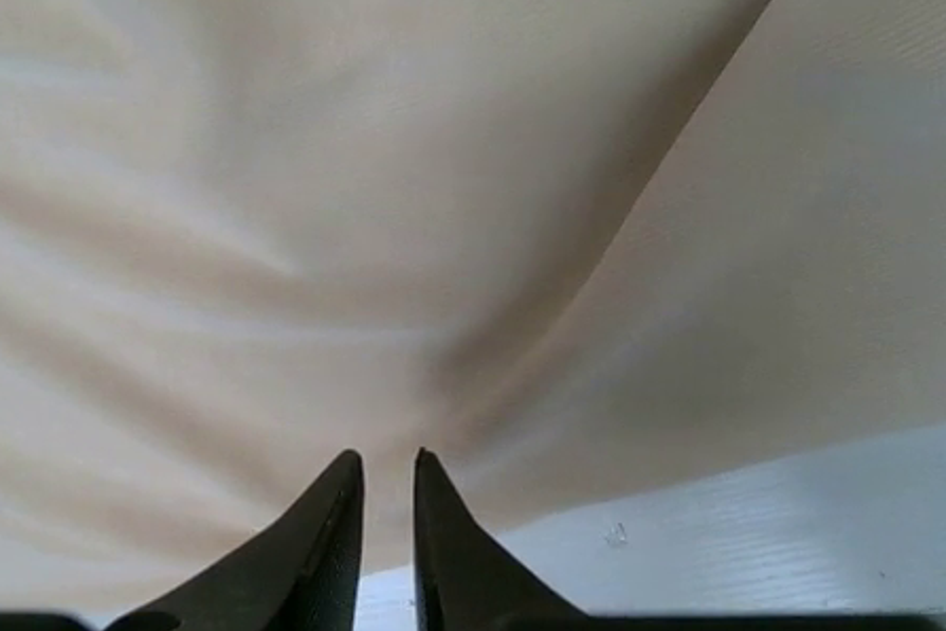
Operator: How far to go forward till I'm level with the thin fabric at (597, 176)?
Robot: about 0.030 m
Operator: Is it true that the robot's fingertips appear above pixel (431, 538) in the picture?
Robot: yes
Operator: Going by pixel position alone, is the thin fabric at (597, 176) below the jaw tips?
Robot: no
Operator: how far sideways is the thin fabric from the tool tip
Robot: right: 0.035 m
